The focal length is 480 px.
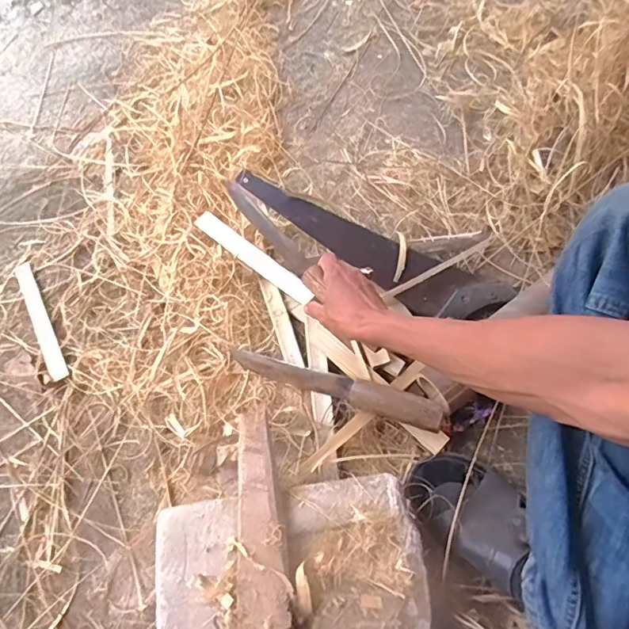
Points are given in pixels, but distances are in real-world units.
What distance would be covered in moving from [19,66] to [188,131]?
0.432 metres

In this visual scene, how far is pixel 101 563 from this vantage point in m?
0.606

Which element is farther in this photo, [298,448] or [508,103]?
[508,103]

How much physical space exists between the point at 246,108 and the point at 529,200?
485mm

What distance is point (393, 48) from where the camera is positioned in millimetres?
897

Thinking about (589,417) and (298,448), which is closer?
(589,417)

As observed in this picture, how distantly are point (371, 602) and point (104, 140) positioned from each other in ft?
2.662

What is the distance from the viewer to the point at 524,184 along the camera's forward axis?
2.426 feet

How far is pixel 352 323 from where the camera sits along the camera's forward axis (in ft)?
1.697

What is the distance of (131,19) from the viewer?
975 mm

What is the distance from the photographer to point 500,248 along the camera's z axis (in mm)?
723

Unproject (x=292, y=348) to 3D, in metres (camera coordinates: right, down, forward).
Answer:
(-0.031, 0.049, 0.689)

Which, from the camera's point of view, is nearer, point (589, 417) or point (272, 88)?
point (589, 417)

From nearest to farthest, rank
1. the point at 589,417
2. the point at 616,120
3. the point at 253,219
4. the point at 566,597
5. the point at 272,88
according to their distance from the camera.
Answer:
1. the point at 589,417
2. the point at 566,597
3. the point at 253,219
4. the point at 616,120
5. the point at 272,88

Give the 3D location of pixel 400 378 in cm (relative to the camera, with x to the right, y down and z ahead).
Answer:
(11.7, 8.7, 66.0)

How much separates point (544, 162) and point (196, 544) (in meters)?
0.726

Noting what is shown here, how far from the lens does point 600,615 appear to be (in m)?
0.445

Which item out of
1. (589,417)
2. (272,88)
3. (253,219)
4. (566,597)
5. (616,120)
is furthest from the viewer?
(272,88)

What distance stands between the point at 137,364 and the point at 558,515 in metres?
0.555

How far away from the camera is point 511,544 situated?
0.533 metres

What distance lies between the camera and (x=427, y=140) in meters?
0.826

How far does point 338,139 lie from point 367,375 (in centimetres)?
43.2

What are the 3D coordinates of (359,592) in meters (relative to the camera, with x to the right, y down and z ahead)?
(0.046, 0.288, 0.501)
